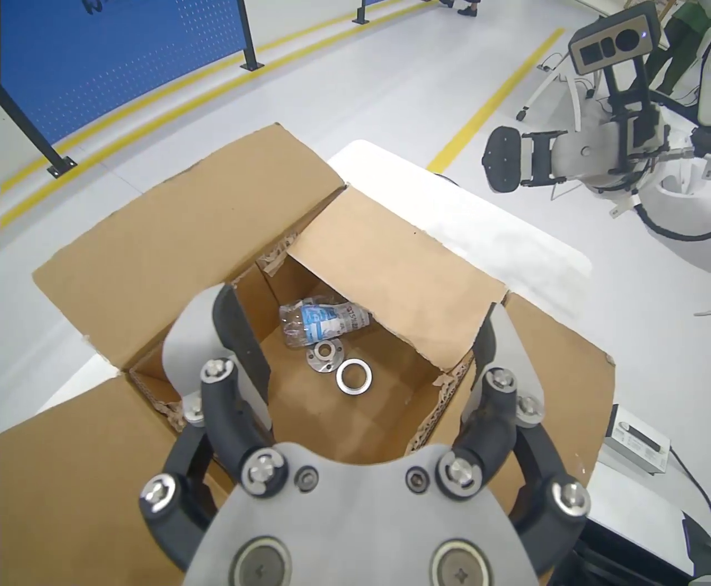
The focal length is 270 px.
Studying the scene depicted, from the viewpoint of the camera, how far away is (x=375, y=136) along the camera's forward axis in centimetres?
167.3

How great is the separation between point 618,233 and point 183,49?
2842 millimetres

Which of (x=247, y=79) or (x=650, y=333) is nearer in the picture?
(x=650, y=333)

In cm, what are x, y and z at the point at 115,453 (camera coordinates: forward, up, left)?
(17.3, -11.2, 17.2)

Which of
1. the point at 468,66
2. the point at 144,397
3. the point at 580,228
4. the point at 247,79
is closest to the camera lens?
the point at 144,397

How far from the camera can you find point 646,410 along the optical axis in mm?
963

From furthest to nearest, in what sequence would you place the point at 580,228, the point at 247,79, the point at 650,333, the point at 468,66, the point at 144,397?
the point at 468,66, the point at 247,79, the point at 580,228, the point at 650,333, the point at 144,397

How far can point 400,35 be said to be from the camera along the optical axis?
97.37 inches

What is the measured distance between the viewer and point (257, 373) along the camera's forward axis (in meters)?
0.100

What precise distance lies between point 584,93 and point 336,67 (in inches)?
86.10

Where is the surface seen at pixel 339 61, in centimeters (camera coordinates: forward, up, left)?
(211.0, 191.9, 18.6)

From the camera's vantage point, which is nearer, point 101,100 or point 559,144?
point 559,144

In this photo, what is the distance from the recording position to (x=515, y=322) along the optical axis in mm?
262

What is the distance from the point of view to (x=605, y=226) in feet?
4.903

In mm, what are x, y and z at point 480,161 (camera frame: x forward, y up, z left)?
(1628, 827, -741)

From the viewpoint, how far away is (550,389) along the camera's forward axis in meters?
0.232

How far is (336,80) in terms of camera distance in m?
1.971

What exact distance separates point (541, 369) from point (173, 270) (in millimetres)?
362

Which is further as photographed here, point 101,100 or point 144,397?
point 101,100

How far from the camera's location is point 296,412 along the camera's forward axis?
13.70 inches

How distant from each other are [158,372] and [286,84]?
92.13 inches

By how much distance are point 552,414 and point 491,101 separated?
2.529m

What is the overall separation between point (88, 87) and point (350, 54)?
6.268 ft
